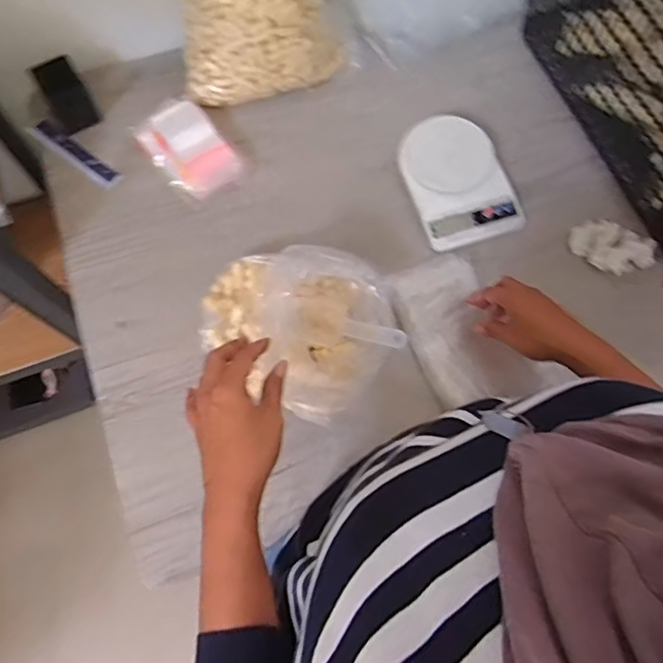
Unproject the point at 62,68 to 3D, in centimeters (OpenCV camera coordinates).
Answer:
(-35.5, -34.7, 70.3)

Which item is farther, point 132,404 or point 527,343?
point 132,404

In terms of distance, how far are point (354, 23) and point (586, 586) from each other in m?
0.808

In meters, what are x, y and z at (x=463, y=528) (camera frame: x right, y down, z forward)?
(0.060, 0.089, 0.275)

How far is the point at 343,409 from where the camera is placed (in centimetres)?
61.7

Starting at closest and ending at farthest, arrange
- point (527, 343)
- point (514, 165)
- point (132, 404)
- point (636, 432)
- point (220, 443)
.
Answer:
point (636, 432) → point (220, 443) → point (527, 343) → point (132, 404) → point (514, 165)

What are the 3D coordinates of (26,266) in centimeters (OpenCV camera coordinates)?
(-39.8, -8.5, 72.2)

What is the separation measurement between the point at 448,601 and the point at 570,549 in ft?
0.174

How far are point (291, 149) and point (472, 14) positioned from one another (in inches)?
14.46

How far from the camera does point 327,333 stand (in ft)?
2.301

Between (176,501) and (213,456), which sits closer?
(213,456)

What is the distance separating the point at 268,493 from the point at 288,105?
523mm

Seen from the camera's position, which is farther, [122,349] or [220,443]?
[122,349]

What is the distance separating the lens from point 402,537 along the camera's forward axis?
0.284m

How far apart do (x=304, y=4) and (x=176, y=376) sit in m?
0.485

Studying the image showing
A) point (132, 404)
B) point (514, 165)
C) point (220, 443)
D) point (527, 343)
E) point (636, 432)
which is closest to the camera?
point (636, 432)

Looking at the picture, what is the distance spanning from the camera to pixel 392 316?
0.698m

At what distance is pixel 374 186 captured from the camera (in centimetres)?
78.7

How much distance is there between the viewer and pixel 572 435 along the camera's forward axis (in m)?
0.288

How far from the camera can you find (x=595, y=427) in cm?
29.3

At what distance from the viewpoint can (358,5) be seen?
2.632 feet

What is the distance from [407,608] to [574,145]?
0.757 metres

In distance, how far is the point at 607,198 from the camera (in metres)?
0.792
